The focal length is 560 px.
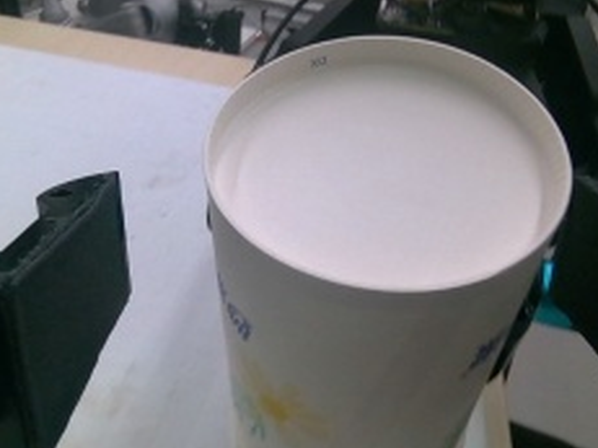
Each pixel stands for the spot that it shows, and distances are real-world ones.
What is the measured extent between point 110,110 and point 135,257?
181 millimetres

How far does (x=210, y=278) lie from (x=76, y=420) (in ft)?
0.34

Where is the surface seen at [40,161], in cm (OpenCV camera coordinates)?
(-18.0, -4.3, 38.4)

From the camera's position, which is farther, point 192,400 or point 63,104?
point 63,104

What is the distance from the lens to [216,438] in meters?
0.24

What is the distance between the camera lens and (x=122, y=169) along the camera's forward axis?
0.39 meters

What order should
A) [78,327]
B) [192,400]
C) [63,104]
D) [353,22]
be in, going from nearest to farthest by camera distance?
[78,327] < [353,22] < [192,400] < [63,104]

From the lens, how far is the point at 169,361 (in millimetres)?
270

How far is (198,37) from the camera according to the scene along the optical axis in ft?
6.22

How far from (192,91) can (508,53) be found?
376 mm

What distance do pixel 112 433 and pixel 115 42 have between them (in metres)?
0.47

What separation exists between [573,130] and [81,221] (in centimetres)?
13.4

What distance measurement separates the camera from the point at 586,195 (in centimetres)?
9.4

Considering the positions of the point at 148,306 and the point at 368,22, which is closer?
the point at 368,22

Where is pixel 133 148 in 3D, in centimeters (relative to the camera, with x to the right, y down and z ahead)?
(-12.3, -5.6, 41.1)

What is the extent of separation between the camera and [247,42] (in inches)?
84.88

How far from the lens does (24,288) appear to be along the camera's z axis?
0.225 feet

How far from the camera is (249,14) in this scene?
2458 mm

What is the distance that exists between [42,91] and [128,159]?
0.425 ft

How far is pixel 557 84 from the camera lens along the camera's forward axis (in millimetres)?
165

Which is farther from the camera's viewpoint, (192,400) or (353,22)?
(192,400)

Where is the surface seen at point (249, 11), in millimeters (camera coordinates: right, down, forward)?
(-222, -959, 2483)

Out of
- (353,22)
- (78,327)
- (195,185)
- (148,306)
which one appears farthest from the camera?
(195,185)
